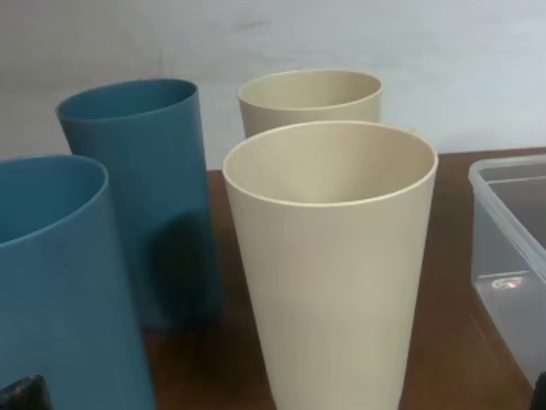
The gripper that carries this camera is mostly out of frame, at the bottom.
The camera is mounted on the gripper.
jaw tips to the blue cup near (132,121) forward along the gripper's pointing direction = 208 millimetres.
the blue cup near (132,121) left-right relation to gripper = Left.
